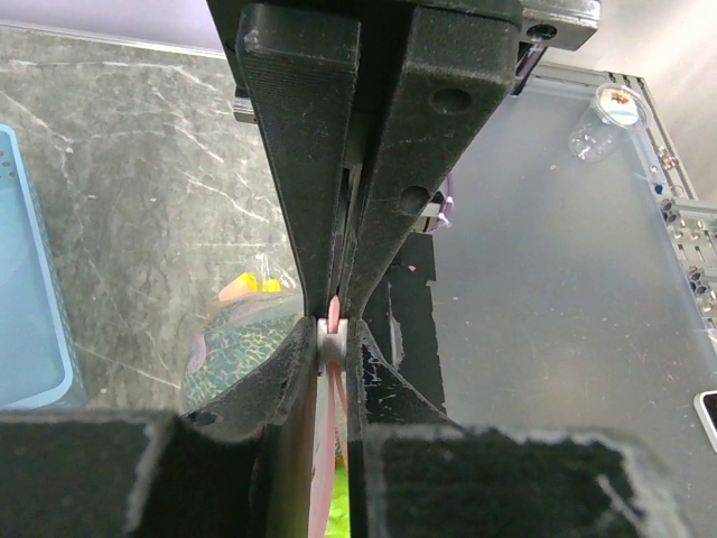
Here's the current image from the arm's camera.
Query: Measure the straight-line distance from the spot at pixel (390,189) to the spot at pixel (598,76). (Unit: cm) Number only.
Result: 93.2
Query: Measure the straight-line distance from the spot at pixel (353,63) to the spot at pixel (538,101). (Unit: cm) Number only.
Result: 81.0
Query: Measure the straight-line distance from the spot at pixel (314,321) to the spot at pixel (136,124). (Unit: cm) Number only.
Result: 57.8
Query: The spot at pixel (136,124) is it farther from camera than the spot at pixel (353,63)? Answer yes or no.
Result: yes
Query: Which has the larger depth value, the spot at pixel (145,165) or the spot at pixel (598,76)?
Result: spot at pixel (598,76)
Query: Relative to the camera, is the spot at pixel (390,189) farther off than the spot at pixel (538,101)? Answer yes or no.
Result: no
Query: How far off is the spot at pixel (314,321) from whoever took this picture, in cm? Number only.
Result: 14.0
